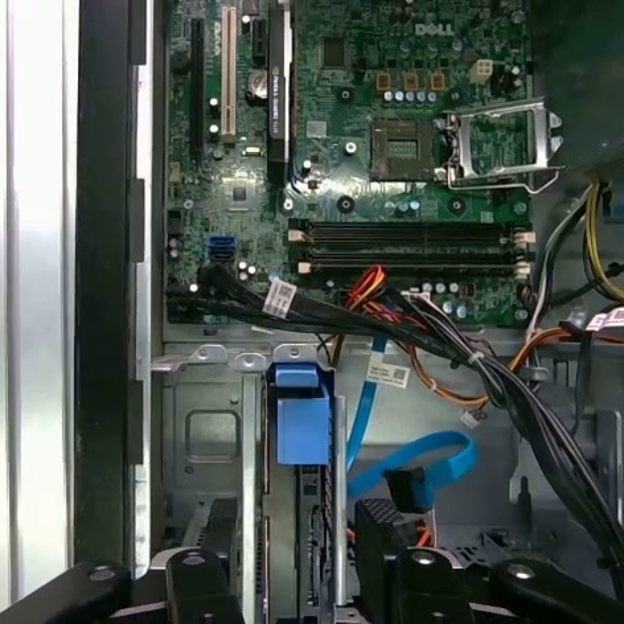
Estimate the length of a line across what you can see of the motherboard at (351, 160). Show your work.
Real span ≈ 24.0 cm
Endpoints: (168, 158), (522, 162)
Apparent span = sqrt((522 - 168)^2 + (162 - 158)^2) = 354 px
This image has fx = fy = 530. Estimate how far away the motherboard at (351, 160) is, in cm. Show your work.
Depth = focal length * real span / apparent span = 530 * 24.0 / 354 = 35.9 cm
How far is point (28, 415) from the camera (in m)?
0.366
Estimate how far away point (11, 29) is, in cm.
37.0
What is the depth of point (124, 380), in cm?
19.2
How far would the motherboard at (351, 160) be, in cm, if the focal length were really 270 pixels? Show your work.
Depth = focal length * real span / apparent span = 270 * 24.0 / 354 = 18.3 cm
